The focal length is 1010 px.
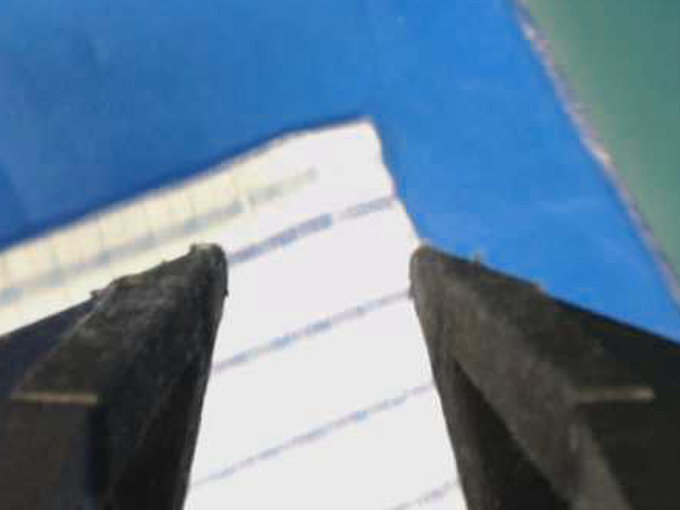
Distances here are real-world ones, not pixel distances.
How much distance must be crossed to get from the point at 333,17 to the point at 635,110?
0.310ft

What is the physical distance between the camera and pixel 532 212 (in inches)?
12.05

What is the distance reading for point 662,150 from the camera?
294 mm

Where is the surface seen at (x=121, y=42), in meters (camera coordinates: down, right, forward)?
(-0.063, -0.065, 0.291)

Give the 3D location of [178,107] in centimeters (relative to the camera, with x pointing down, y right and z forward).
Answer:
(-4.3, -4.8, 29.1)

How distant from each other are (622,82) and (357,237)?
0.296ft

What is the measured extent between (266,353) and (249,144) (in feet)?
0.202

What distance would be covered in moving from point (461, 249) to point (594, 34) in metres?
0.075

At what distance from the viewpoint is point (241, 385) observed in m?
0.281

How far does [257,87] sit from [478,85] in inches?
2.70

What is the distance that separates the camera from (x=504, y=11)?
0.314 meters

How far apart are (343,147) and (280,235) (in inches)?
1.30

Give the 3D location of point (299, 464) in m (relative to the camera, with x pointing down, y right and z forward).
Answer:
(0.059, -0.011, 0.280)

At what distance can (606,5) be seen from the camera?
286 mm

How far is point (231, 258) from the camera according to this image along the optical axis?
0.287 meters

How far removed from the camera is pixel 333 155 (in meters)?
0.296

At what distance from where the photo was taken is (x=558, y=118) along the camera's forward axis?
1.024 feet

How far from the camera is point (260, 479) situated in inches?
10.94
